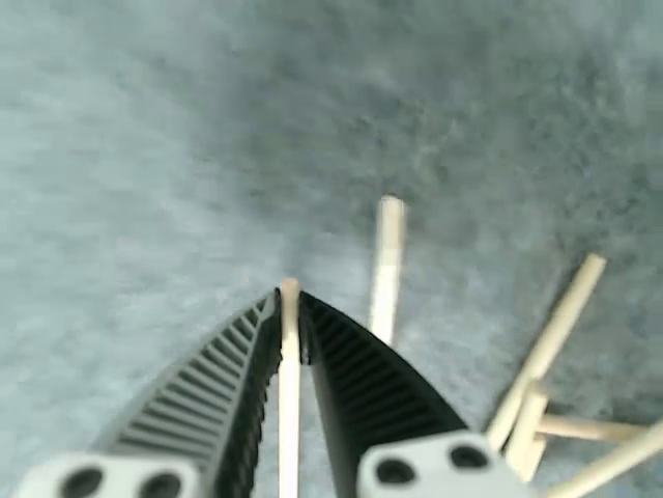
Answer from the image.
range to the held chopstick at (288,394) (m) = 0.14
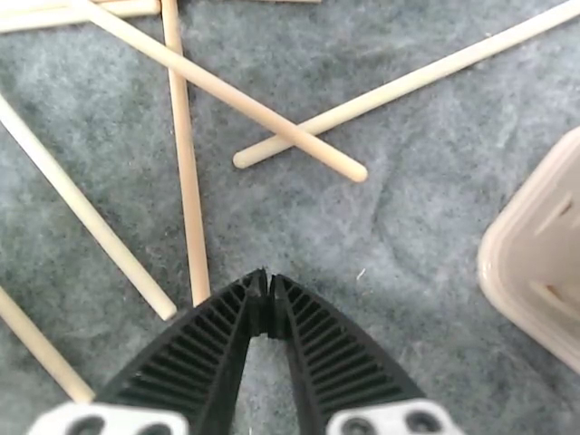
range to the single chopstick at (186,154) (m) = 0.14
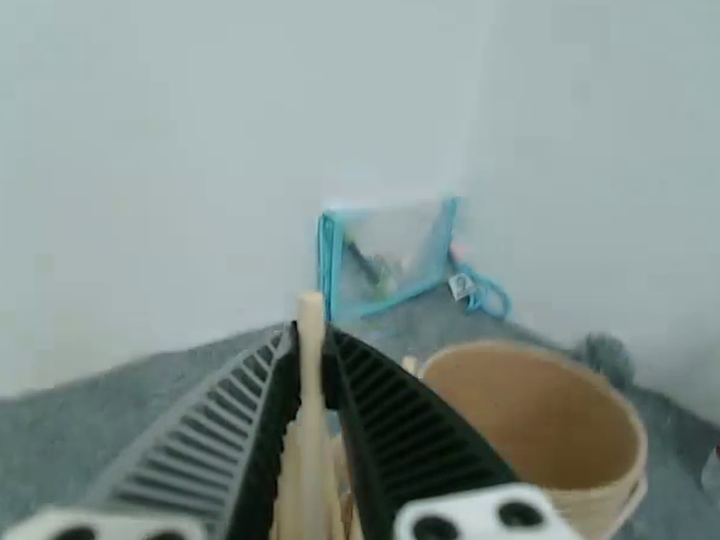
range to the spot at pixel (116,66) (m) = 0.35
